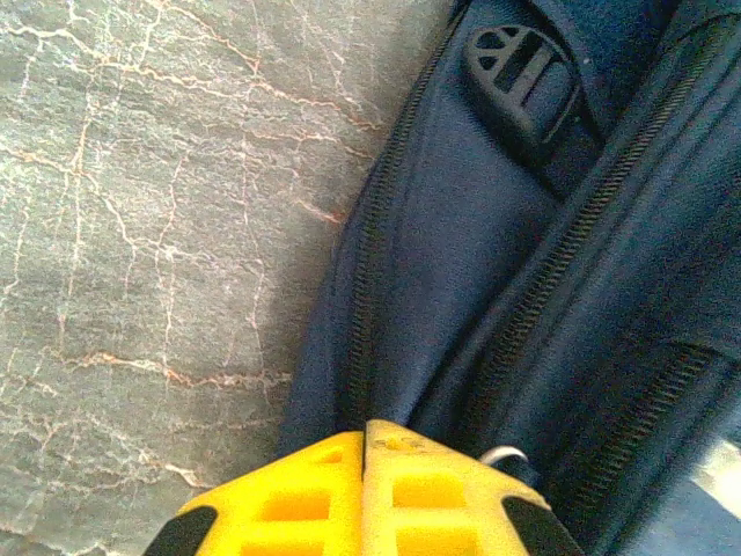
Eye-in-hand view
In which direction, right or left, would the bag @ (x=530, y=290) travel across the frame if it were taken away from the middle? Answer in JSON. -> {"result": "right"}
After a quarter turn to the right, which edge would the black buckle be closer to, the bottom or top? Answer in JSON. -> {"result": "bottom"}
